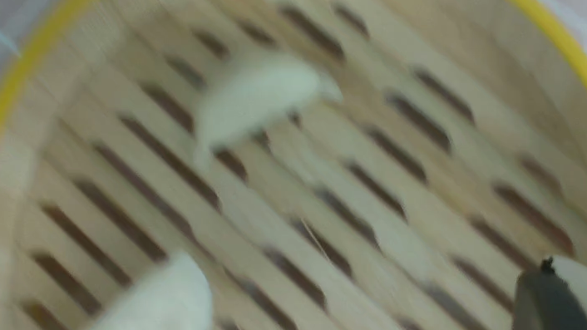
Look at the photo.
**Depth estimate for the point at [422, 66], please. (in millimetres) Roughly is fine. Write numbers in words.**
Two hundred eighty-two millimetres

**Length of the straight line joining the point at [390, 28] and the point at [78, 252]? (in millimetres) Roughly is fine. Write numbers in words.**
One hundred forty-two millimetres

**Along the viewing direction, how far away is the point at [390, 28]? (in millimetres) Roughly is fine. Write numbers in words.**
Two hundred eighty-six millimetres

